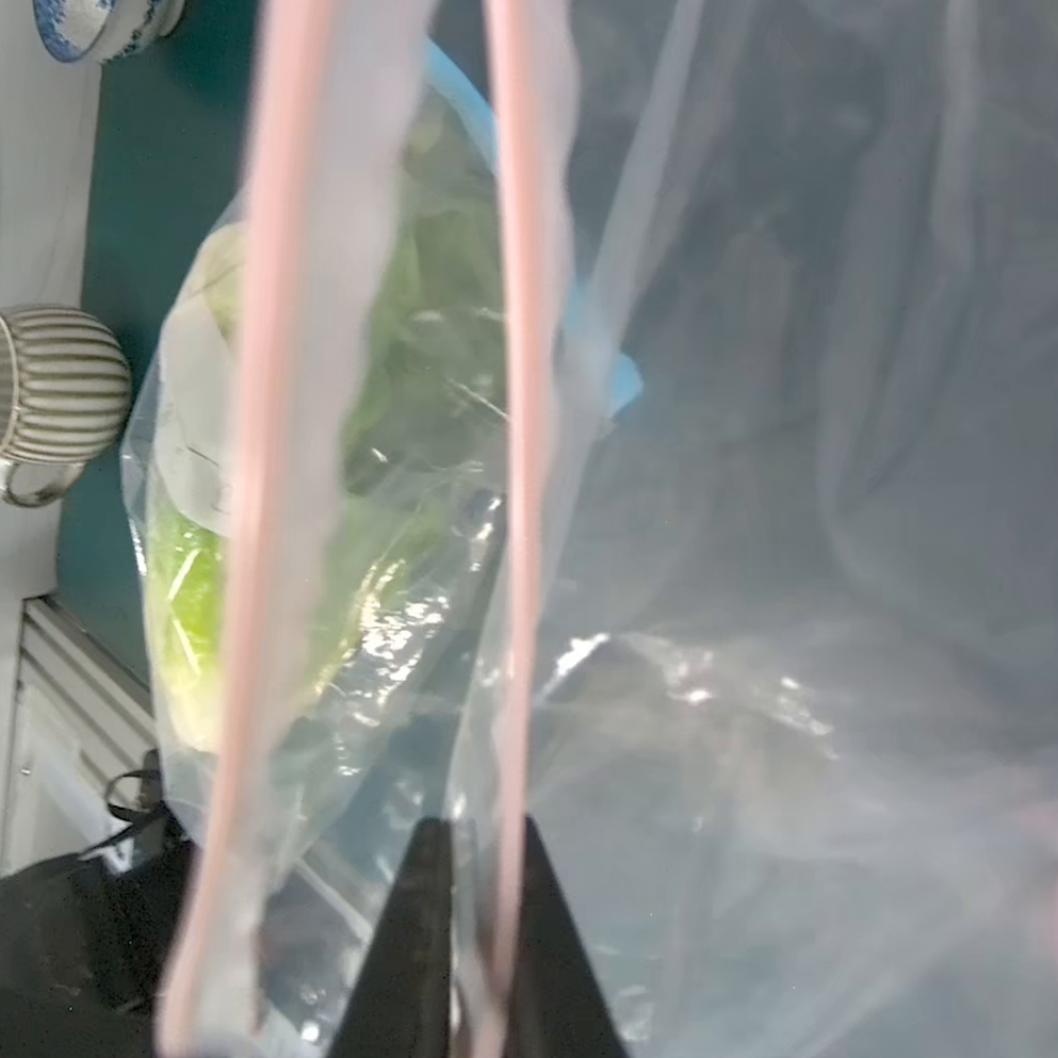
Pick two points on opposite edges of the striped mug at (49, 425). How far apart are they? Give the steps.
Physical span ≈ 13.4 cm
Endpoints: (49, 306), (49, 502)
Span in pixels = 502 - 306 = 196 px
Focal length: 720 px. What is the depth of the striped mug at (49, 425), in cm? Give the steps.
Depth = focal length · physical span / span in pixels = 720 · 13.4 / 196 = 49.2 cm
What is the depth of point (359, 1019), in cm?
6.5
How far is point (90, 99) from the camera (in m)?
0.55
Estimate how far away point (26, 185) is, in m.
0.54
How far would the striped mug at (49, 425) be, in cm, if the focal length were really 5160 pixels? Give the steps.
Depth = focal length · physical span / span in pixels = 5160 · 13.4 / 196 = 352.8 cm
